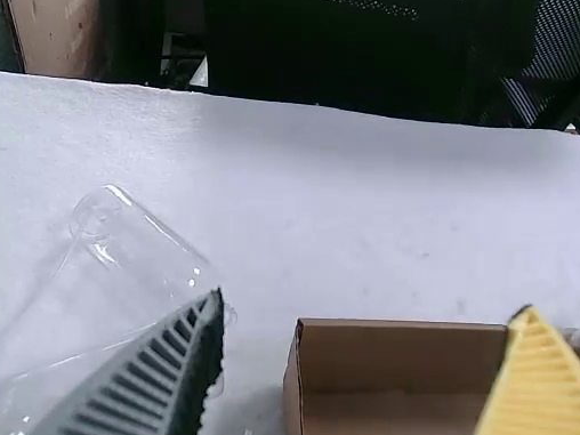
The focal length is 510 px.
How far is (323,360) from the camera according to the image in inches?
9.61

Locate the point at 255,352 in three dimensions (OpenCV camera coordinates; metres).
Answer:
(-0.018, 0.070, 0.269)

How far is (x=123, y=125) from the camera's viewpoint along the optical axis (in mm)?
402

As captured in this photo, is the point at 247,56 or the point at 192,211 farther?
the point at 247,56

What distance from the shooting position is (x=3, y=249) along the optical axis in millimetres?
294

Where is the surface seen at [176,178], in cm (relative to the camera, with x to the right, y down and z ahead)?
(-8.1, -2.8, 36.3)

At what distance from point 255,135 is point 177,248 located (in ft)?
0.461

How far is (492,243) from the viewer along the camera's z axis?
0.362 metres

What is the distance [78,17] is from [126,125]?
2.493ft

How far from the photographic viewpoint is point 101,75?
1176mm

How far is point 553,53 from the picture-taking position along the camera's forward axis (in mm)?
521

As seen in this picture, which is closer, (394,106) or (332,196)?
(332,196)

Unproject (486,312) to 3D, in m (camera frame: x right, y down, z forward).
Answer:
(0.116, 0.056, 0.315)

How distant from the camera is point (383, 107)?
58.1 centimetres

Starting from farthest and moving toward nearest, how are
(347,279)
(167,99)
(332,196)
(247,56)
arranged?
(247,56)
(167,99)
(332,196)
(347,279)

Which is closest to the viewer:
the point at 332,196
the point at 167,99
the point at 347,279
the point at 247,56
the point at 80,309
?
the point at 80,309

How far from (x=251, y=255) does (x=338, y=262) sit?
0.180 feet

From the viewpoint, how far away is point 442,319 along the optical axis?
306 mm

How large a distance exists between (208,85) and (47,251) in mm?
353

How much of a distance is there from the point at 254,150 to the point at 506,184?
20.2 cm

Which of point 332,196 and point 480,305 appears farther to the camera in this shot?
point 332,196

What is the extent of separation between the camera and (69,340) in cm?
25.8

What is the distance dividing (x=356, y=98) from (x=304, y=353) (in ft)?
1.287
